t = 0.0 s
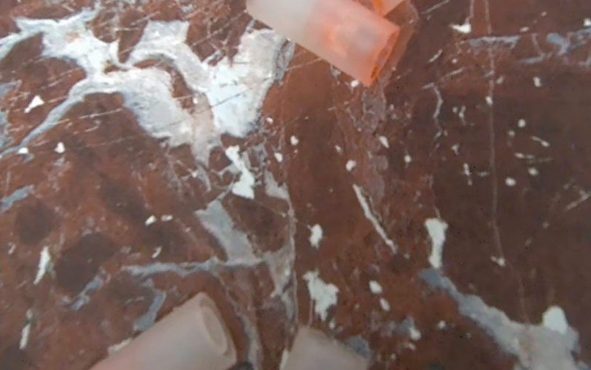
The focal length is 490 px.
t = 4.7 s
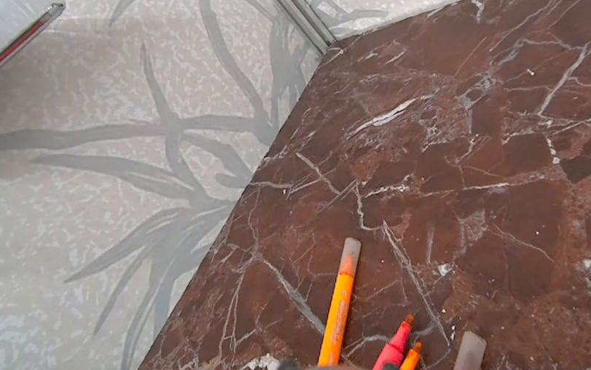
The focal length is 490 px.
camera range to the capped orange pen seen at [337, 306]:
0.44 m.
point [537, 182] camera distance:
0.38 m.
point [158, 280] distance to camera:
0.72 m.
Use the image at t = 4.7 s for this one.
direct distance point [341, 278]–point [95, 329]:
0.37 m.
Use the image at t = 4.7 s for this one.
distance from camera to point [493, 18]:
0.55 m.
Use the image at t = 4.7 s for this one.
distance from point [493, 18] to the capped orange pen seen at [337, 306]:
0.35 m.
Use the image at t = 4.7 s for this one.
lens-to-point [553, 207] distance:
0.36 m.
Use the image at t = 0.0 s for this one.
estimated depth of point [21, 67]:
0.13 m.
